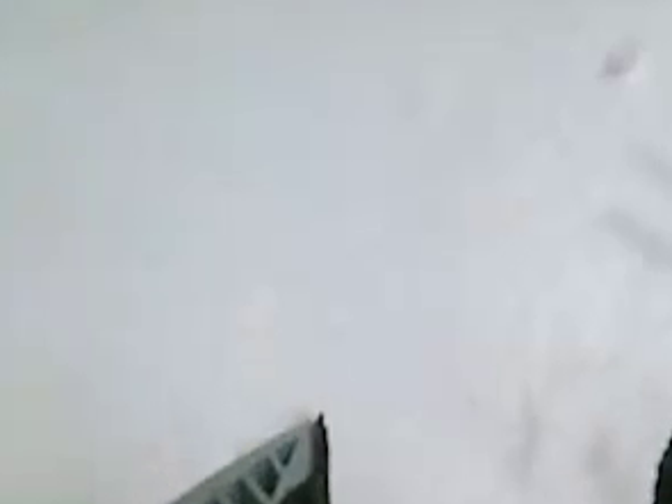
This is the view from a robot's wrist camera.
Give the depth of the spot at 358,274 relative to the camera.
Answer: 14.1 inches.
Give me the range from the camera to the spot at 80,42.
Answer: 20.3 inches.
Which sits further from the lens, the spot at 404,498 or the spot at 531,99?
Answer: The spot at 531,99.
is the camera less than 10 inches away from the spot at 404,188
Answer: No.
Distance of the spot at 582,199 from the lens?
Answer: 14.2 inches.
